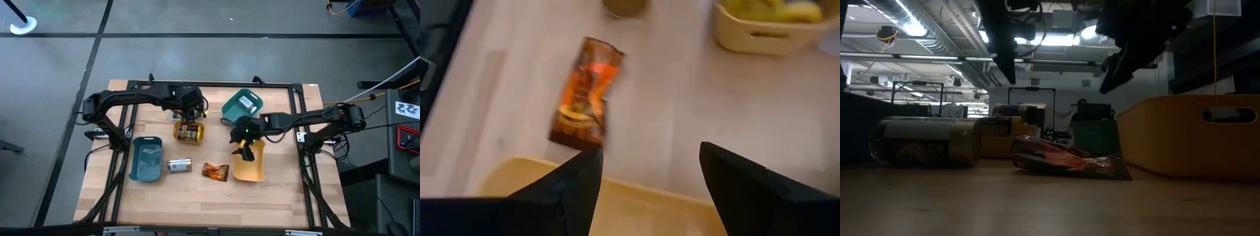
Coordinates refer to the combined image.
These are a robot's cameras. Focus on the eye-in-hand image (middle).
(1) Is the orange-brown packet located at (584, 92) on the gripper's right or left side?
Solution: left
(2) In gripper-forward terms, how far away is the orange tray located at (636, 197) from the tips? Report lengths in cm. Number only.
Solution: 7.8
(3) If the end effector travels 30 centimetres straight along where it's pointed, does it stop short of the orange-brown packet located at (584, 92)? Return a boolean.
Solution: False
